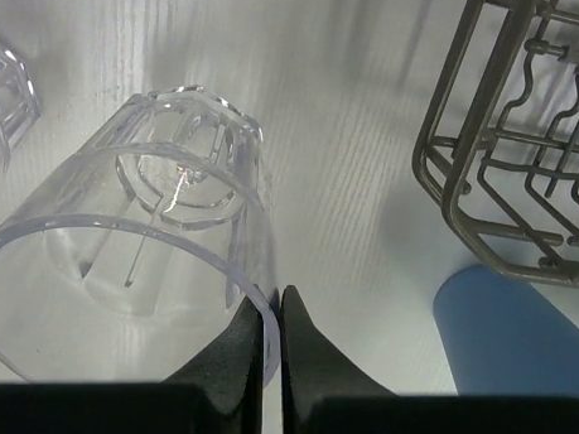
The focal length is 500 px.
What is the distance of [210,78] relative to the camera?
0.241 meters

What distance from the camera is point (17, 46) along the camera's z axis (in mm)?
227

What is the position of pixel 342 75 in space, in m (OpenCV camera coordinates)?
(0.026, -0.069, 0.245)

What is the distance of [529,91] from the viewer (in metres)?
0.249

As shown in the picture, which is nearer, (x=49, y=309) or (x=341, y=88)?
(x=49, y=309)

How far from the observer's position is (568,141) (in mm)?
264

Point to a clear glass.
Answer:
(136,235)

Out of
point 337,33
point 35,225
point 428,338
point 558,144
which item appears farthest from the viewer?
point 428,338

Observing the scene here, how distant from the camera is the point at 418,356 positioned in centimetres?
34.1

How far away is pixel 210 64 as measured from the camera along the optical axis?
0.779ft

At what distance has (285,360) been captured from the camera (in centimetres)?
9.0

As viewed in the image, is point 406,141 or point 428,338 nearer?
point 406,141

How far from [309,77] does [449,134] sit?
0.263ft

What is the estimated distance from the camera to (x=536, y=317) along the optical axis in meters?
0.257

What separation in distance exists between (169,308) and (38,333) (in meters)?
0.043

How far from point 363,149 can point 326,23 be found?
67 millimetres

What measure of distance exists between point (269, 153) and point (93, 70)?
9.4 cm

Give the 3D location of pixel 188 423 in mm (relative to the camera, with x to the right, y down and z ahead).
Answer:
(-7, 15, 36)

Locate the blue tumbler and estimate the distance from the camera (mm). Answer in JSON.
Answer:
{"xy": [521, 348], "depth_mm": 238}
